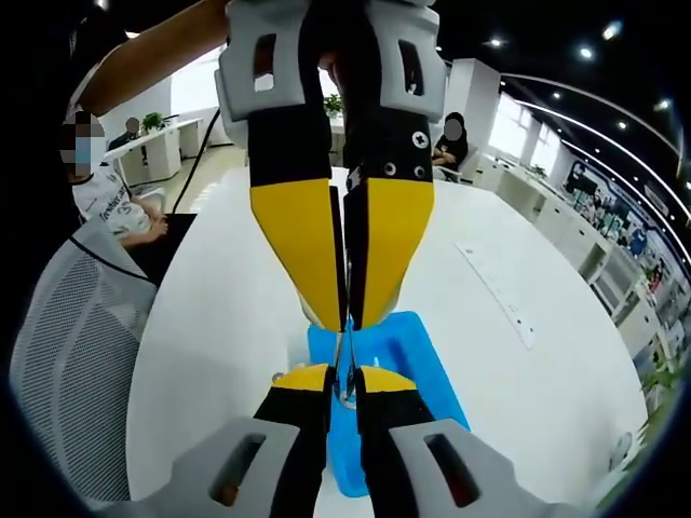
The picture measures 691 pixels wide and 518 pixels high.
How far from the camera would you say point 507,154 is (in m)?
3.863

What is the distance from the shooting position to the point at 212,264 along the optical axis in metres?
0.325

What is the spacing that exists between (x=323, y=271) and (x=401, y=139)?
45 millimetres

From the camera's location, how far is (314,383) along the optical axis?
0.085 meters

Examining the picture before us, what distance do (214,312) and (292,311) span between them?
10.8 cm

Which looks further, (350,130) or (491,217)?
(491,217)

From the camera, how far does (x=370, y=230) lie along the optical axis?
0.064 metres

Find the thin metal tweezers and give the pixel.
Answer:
(348,340)

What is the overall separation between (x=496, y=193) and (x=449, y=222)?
2749 mm

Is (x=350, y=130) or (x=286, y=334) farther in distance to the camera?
(x=286, y=334)

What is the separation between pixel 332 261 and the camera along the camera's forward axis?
0.065 meters

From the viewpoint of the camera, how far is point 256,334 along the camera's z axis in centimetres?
25.2

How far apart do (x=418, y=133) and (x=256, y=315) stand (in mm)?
275

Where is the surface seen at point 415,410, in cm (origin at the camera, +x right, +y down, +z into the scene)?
(2.4, 5.2, 6.6)

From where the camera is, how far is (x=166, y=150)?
2.139 m

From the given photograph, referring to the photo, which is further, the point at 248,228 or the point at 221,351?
the point at 248,228

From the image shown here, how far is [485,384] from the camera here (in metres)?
0.230

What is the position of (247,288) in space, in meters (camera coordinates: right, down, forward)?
(-0.143, 0.035, 0.303)
